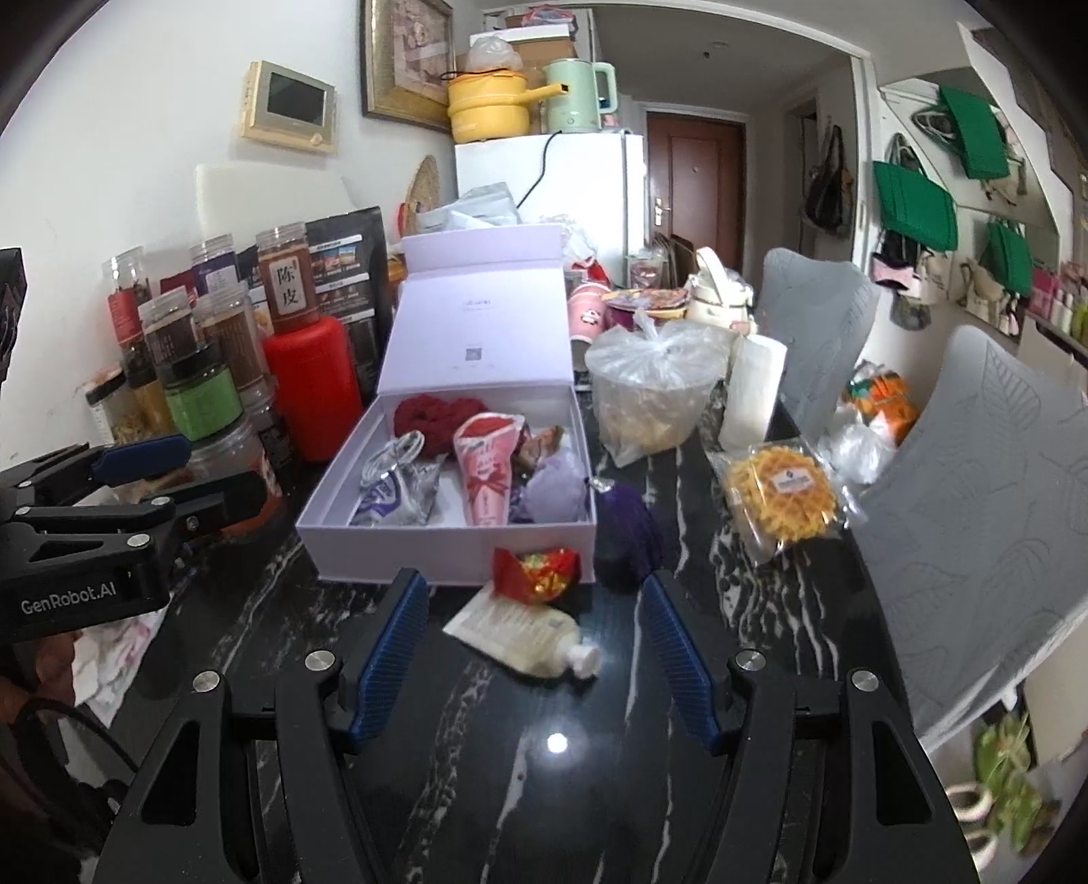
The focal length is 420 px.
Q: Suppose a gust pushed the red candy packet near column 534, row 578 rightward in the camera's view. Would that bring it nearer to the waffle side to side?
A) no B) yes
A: B
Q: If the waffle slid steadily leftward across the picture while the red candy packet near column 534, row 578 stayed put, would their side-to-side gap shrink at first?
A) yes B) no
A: A
